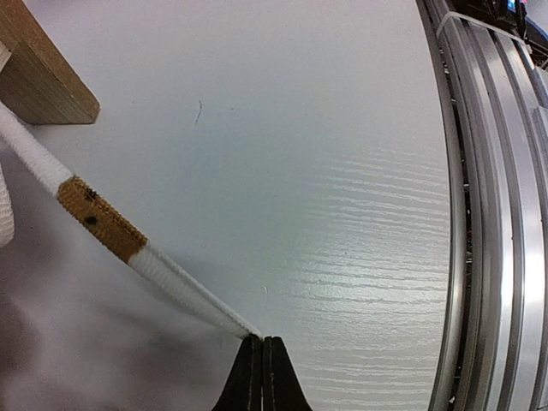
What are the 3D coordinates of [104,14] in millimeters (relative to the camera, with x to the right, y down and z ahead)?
(-147, -170, 202)

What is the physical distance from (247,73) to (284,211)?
0.296 ft

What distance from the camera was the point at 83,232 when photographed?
140 mm

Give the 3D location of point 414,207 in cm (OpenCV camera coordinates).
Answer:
(7.8, 0.4, 13.9)

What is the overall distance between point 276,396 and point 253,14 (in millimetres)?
227

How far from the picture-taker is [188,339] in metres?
0.122

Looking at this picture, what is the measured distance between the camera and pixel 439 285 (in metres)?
0.126

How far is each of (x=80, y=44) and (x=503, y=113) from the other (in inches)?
13.08

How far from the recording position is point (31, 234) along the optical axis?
14.0 cm

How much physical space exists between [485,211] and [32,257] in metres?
0.267

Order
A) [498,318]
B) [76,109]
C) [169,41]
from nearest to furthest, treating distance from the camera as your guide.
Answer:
[498,318] < [76,109] < [169,41]

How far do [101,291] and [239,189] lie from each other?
0.090 metres

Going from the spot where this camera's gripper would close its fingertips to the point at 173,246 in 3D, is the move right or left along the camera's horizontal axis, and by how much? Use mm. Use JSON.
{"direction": "left", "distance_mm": 45}

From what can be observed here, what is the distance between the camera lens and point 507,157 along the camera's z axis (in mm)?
138

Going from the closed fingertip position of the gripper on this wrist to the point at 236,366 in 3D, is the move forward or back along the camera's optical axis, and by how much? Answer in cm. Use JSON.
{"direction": "back", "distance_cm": 2.0}

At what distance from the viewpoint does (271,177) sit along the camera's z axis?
0.146 metres

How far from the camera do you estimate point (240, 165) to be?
14.9 centimetres

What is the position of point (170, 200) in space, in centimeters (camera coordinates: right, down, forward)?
(-4.9, 0.0, 14.4)

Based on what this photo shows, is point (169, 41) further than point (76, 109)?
Yes

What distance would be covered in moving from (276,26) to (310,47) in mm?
32

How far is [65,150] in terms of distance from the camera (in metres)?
0.157

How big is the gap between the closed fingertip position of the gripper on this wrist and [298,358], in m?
0.035

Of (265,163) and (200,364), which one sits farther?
(265,163)

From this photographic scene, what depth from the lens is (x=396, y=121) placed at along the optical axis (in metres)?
0.155

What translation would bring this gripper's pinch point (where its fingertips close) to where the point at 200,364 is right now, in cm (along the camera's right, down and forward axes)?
(-3.0, 2.3, 2.6)

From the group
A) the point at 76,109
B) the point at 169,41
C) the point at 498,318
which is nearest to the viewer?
the point at 498,318
